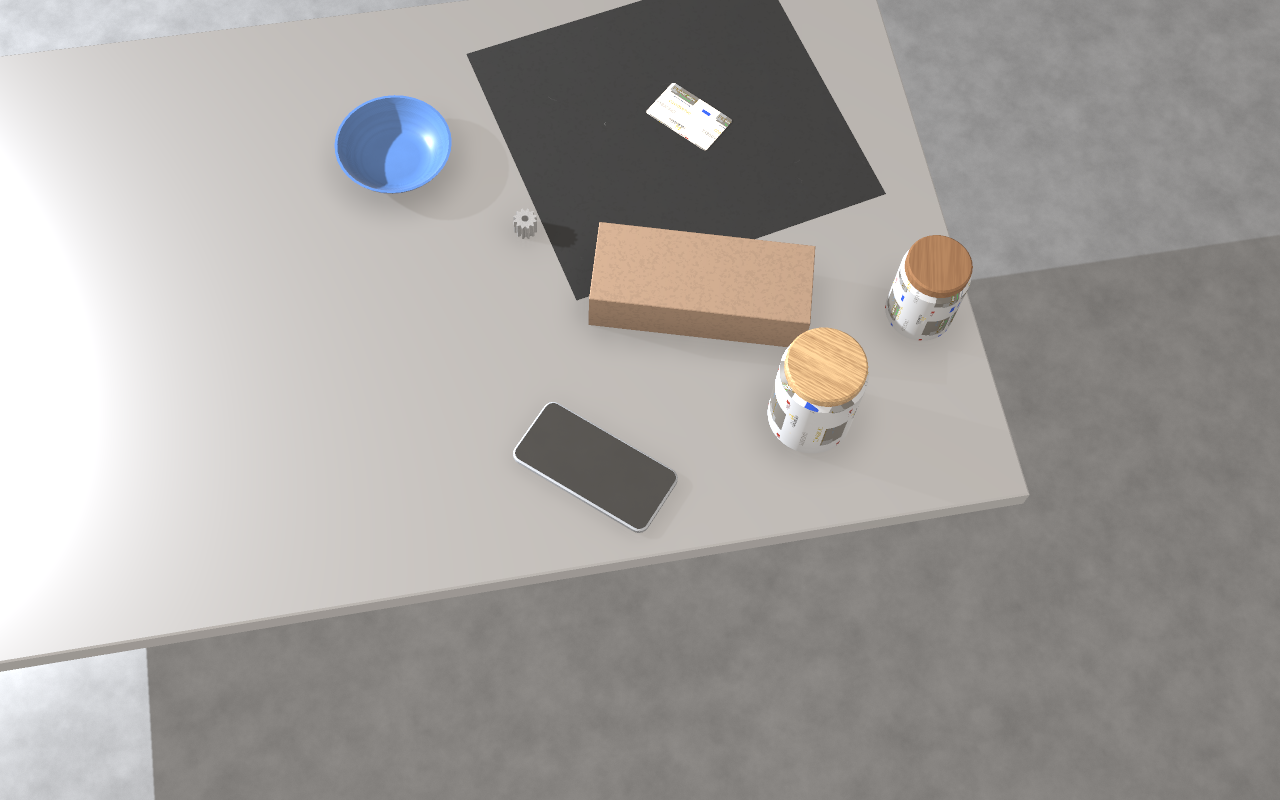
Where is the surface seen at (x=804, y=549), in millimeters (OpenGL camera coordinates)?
(236, -214, -2194)

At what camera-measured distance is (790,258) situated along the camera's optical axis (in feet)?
5.333

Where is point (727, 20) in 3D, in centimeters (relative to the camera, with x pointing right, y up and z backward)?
(10.5, 45.3, -182.7)

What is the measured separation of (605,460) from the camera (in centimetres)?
157.7

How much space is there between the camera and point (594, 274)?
1.608 m

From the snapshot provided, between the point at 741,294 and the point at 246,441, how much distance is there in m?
0.536

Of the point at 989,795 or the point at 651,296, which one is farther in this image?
the point at 989,795

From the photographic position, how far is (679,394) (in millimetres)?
1621

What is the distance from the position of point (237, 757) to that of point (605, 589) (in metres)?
0.544

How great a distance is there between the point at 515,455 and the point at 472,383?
0.098m

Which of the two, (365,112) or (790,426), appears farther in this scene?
(365,112)

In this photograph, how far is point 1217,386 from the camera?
233.1cm

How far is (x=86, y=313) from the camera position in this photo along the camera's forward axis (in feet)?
5.352

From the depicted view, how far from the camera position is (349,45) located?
179.0cm

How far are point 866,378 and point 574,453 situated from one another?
1.012ft

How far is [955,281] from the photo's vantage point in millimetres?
1565

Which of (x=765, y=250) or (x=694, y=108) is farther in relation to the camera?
(x=694, y=108)
